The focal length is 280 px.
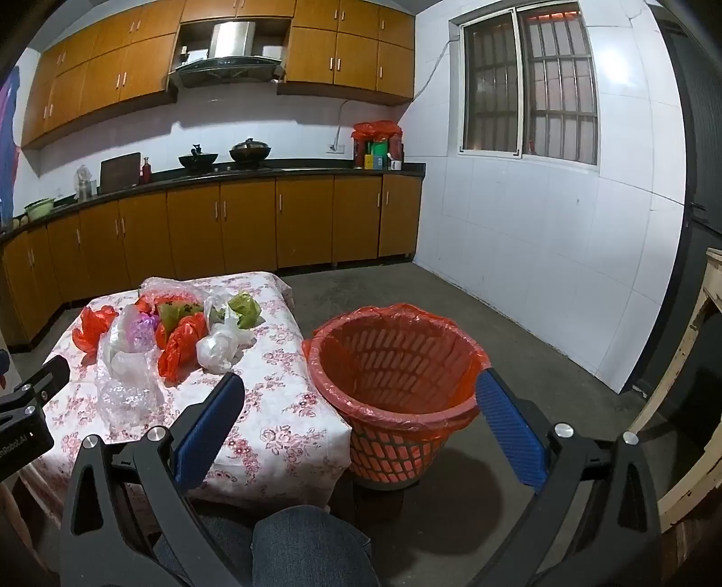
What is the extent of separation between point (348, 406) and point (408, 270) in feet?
6.509

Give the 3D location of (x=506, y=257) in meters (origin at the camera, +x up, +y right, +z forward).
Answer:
(0.218, 0.880, 1.503)

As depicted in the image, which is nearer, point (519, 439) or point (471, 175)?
point (519, 439)

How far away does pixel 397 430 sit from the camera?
296 mm

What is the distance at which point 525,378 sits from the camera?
1.045 meters

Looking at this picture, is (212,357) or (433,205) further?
(433,205)

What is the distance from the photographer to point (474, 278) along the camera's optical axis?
70.48 inches

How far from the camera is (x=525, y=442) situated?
6.8 centimetres

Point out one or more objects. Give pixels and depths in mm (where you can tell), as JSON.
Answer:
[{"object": "red basket", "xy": [397, 388], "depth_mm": 569}, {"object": "window", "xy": [533, 86]}]

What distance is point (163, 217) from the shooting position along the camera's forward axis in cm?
142.8

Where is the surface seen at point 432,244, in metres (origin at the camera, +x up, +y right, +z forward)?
(0.393, 0.572, 2.146)

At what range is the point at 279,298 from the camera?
583mm

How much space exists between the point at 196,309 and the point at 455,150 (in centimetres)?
200.8

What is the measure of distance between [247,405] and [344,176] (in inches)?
71.90

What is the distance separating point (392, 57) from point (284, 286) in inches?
88.21

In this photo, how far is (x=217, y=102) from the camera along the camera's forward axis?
1.653 meters

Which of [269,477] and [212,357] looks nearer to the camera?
[269,477]

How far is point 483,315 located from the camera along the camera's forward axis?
157.7 centimetres
